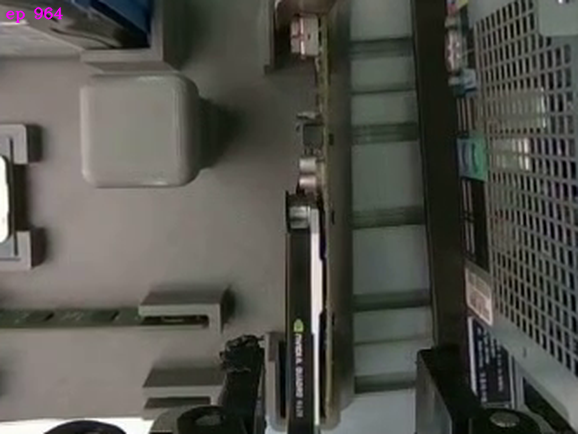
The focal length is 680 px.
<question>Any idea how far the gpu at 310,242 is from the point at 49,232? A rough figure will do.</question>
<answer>14 centimeters</answer>
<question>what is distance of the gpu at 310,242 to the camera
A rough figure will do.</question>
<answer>24 centimeters</answer>
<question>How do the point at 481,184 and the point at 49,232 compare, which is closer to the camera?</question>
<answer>The point at 481,184</answer>
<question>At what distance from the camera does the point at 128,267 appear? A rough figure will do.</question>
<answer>32 centimeters</answer>
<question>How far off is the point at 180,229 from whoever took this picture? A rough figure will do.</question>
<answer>32 centimeters</answer>
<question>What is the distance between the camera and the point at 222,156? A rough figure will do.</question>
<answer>31 centimeters</answer>
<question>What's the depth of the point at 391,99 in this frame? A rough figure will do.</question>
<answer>32 centimeters</answer>
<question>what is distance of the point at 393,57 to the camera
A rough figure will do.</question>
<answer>31 centimeters</answer>
